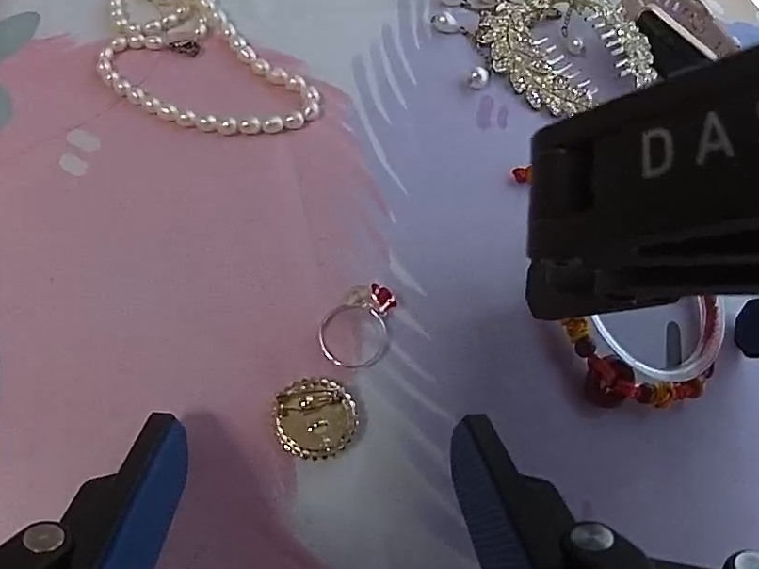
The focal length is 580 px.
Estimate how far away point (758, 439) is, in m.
0.141
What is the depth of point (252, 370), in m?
0.138
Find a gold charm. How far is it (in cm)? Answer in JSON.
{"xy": [313, 412], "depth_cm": 13.3}
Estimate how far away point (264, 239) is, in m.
0.154
